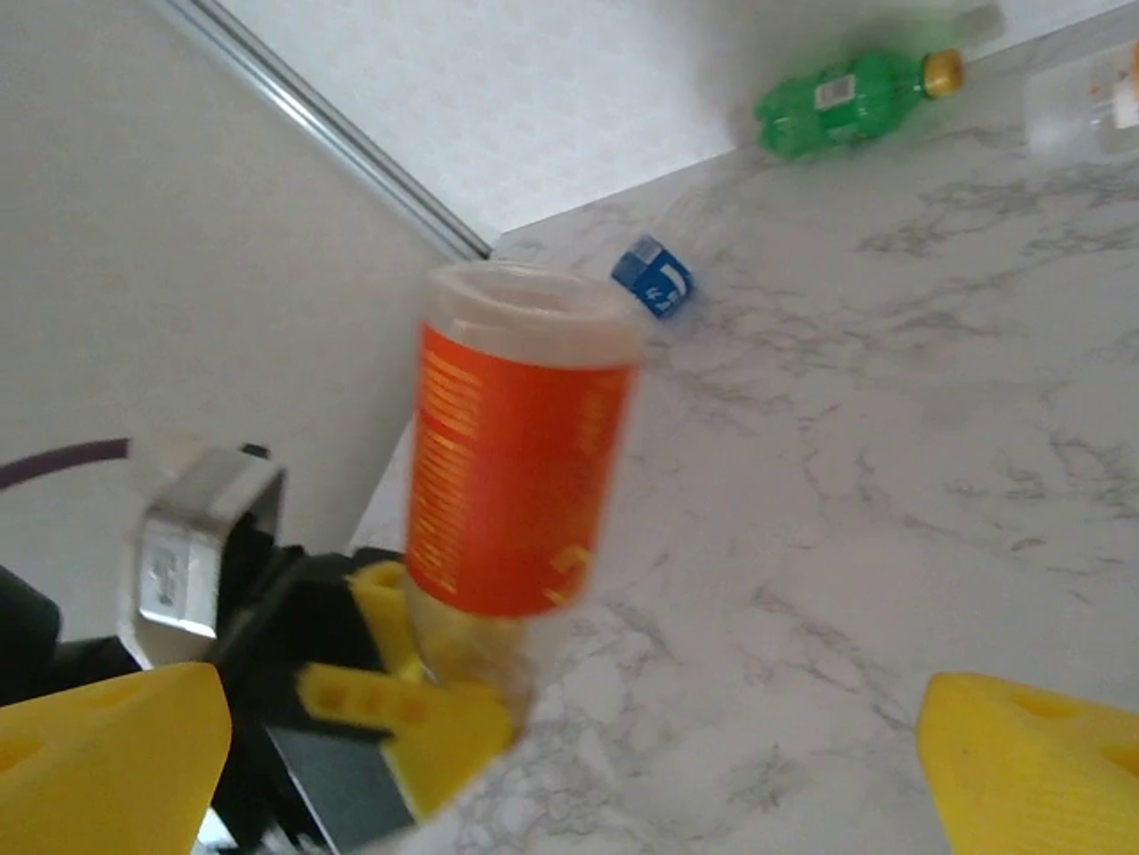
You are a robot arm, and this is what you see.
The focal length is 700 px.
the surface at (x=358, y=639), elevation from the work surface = 23.7 cm
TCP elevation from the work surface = 30.3 cm
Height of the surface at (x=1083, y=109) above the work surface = 4.5 cm
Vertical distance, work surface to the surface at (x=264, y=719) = 27.9 cm
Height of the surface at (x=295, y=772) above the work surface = 26.6 cm
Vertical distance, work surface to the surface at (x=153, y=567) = 31.8 cm
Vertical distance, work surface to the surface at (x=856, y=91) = 5.3 cm
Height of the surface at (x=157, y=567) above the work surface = 31.7 cm
